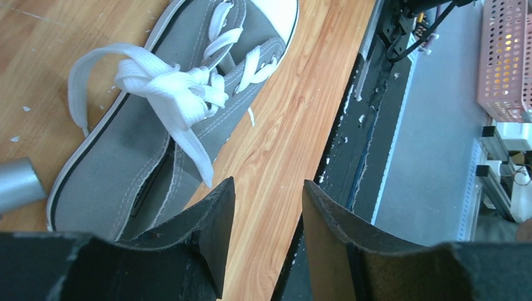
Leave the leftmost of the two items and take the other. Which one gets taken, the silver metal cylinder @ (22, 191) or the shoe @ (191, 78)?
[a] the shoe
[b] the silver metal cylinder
[a] the shoe

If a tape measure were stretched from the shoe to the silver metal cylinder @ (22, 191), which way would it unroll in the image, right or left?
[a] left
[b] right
[a] left

